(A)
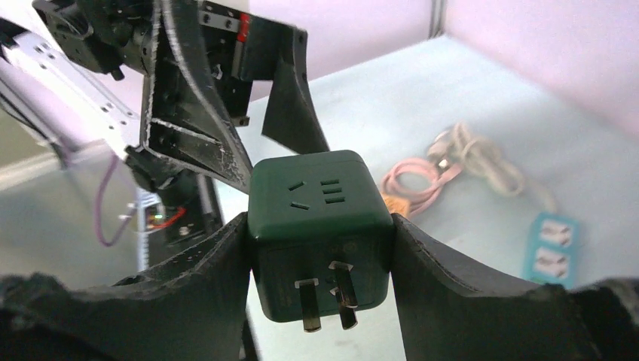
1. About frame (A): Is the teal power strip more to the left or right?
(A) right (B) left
A
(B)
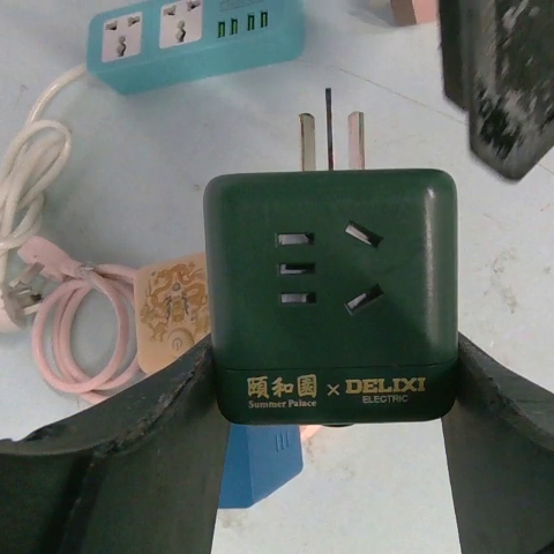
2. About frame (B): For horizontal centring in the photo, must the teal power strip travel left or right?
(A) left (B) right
B
